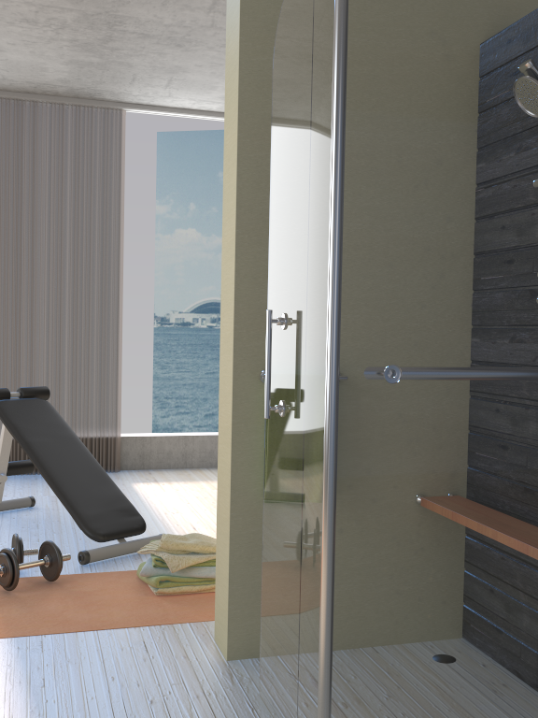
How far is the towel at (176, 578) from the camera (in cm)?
361.1
